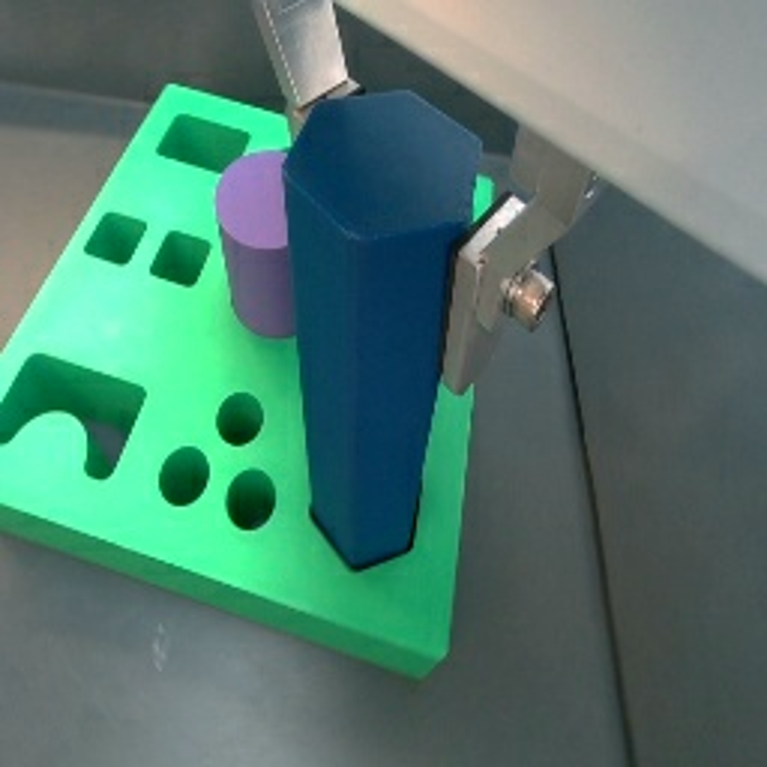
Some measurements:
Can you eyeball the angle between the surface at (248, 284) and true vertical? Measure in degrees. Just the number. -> 0
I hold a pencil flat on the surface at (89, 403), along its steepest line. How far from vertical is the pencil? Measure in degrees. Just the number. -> 2
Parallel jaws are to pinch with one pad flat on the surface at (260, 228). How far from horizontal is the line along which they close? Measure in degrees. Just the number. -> 89
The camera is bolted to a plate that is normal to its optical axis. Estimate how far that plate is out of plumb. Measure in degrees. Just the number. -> 57
